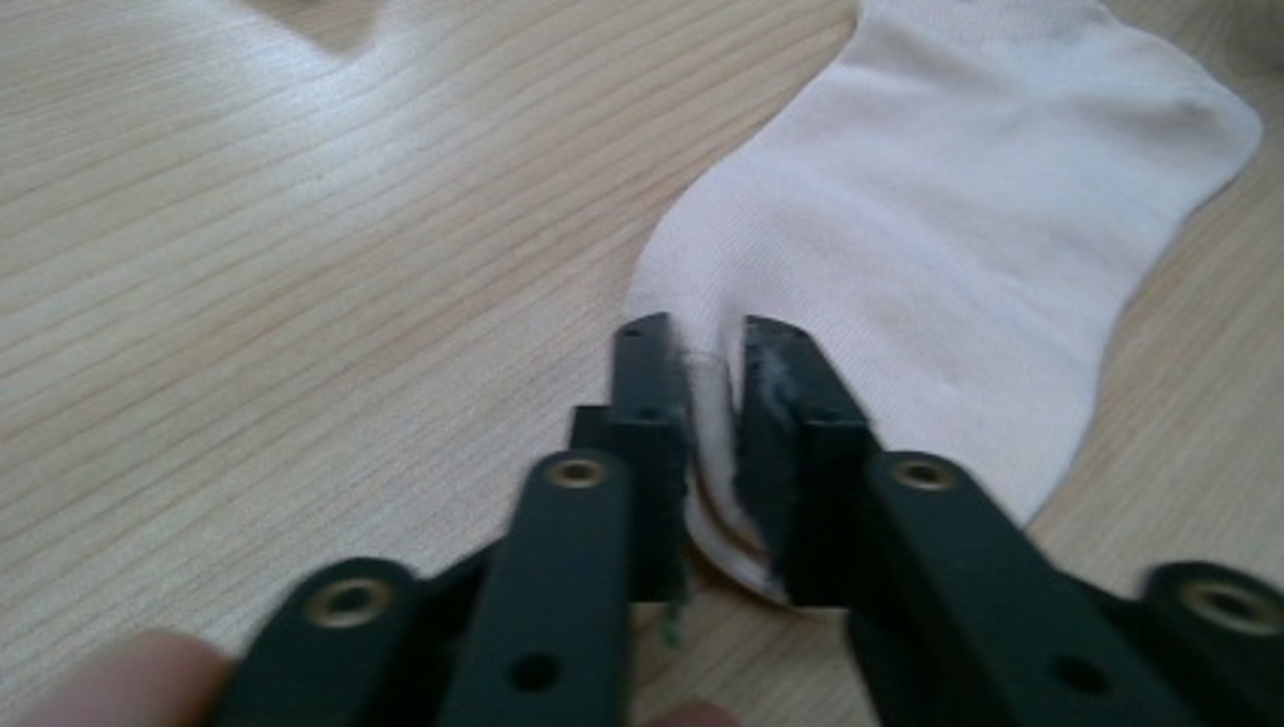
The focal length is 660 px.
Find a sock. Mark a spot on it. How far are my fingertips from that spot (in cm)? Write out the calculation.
Where the fingertips would meet: pixel (698, 407), depth ≈ 11.4 cm
Sock: pixel (943, 216), depth ≈ 13.2 cm
Forward = object depth - fingertip depth = 13.2 - 11.4 = 1.8 cm
Right of the fingertips ≈ 5.1 cm
Down from the fingertips ≈ -3.7 cm
Straight-line distance = sqrt(forward^2 + right^2 + down^2) = sqrt(1.8^2 + 5.1^2 + (-3.7)^2) = 6.6 cm
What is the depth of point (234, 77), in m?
0.142
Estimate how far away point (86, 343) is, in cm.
10.9
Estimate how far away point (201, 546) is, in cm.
9.6
